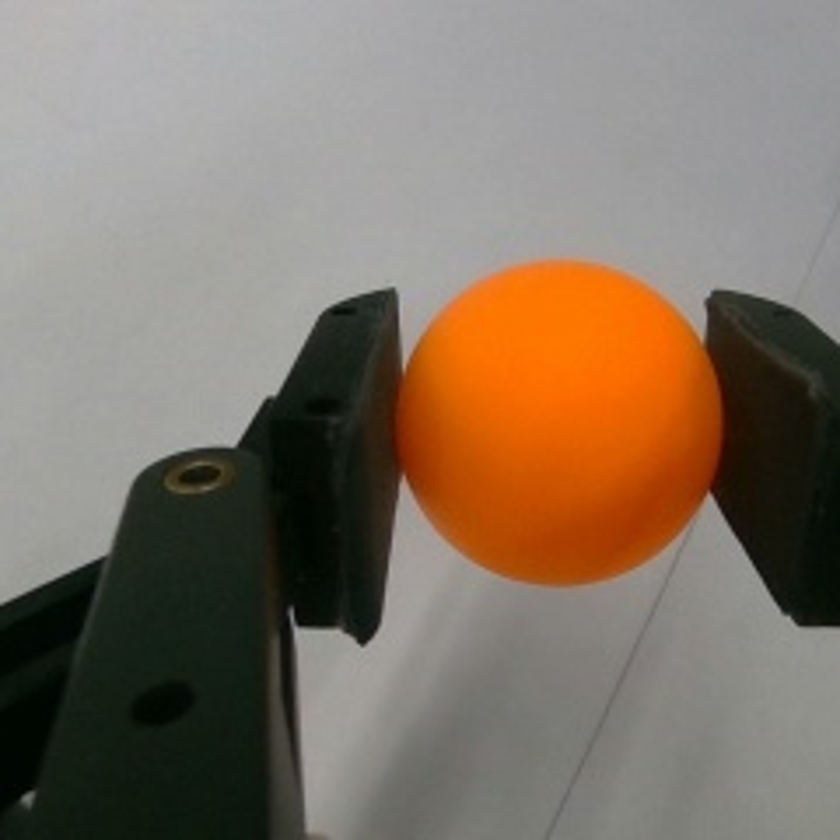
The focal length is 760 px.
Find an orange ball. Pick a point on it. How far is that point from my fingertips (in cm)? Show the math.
Where the fingertips would meet: pixel (536, 387), depth: about 10.8 cm
Orange ball: pixel (558, 421), depth: about 8.3 cm
Forward = object depth - fingertip depth = 8.3 - 10.8 = -2.5 cm
Right of the fingertips: about 0.1 cm
Down from the fingertips: about 0.5 cm
Total distance = sqrt(forward^2 + right^2 + down^2) = sqrt((-2.5)^2 + 0.1^2 + 0.5^2) = 2.6 cm
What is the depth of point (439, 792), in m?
0.14
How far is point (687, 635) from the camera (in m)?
0.17
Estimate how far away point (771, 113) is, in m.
0.26
